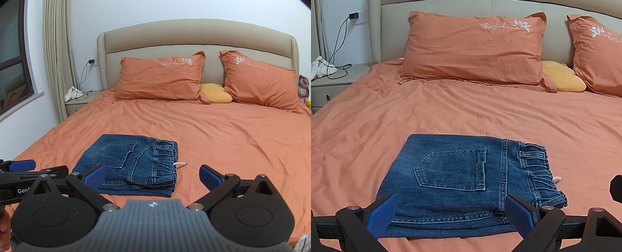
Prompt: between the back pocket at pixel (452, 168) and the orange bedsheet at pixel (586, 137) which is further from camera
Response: The orange bedsheet.

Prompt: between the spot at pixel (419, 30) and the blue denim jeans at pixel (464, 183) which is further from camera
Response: The spot at pixel (419, 30).

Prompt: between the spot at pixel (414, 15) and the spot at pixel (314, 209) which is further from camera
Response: The spot at pixel (414, 15).

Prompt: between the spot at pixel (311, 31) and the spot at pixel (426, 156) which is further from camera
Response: The spot at pixel (311, 31).

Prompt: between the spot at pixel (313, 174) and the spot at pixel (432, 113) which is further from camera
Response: The spot at pixel (432, 113).

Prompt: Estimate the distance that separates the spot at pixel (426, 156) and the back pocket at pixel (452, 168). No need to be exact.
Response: 70 millimeters.

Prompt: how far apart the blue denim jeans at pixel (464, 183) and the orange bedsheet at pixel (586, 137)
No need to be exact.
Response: 423 millimeters.

